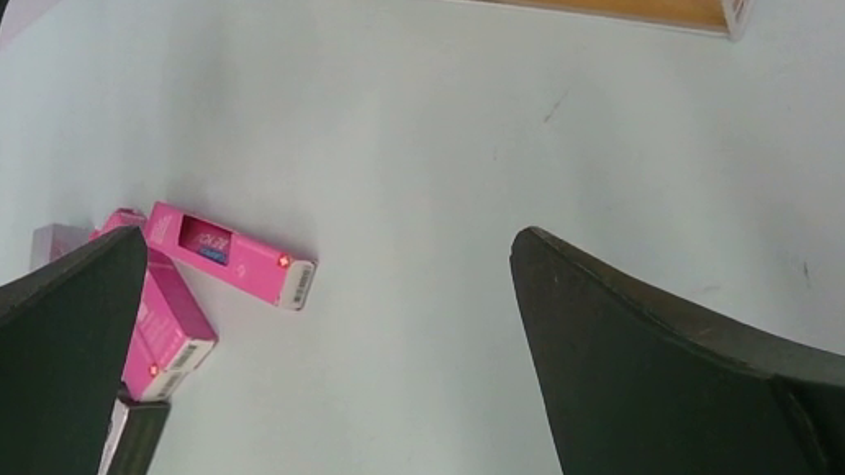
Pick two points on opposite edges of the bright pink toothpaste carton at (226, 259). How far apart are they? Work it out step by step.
Real size: about 3.7 cm
Endpoints: (219, 278), (237, 232)
Apparent size = sqrt((237 - 219)^2 + (278 - 232)^2) = 49 px
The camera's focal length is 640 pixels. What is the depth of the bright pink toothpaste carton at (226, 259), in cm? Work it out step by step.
Depth = focal length * real size / apparent size = 640 * 3.7 / 49 = 48.3 cm
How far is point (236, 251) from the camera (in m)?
0.478
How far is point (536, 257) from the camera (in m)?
0.132
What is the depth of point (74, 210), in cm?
66.9
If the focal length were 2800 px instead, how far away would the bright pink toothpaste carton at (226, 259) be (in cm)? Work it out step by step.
Depth = focal length * real size / apparent size = 2800 * 3.7 / 49 = 211.4 cm
